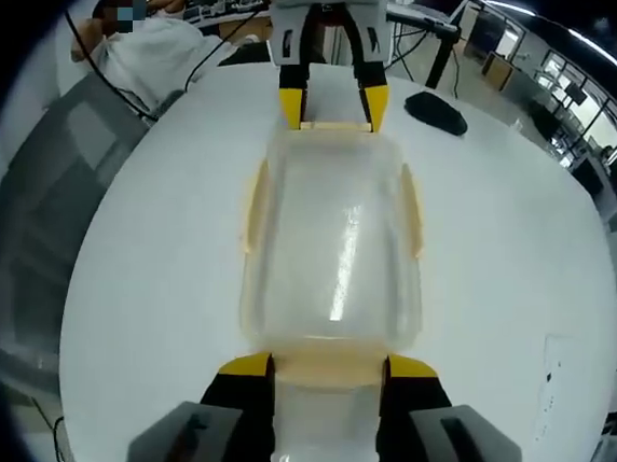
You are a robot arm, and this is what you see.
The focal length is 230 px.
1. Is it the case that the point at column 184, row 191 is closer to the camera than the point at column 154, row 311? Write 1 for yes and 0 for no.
0
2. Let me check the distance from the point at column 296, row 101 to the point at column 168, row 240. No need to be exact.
17 cm
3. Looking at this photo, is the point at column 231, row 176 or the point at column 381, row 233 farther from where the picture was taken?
the point at column 231, row 176
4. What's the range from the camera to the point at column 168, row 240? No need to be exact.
18 cm
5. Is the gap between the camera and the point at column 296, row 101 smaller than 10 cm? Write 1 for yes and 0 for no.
0
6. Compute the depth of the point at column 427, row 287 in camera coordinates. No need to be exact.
16 cm
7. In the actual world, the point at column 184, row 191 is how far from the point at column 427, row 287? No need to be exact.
25 cm
